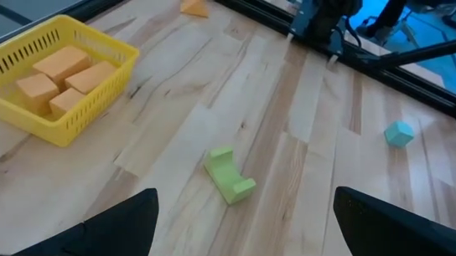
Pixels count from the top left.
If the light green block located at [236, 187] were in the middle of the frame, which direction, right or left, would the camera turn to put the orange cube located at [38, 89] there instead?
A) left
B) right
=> A
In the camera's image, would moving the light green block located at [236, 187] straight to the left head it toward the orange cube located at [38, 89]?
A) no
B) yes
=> B
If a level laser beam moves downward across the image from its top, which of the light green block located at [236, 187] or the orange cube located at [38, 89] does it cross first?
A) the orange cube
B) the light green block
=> A
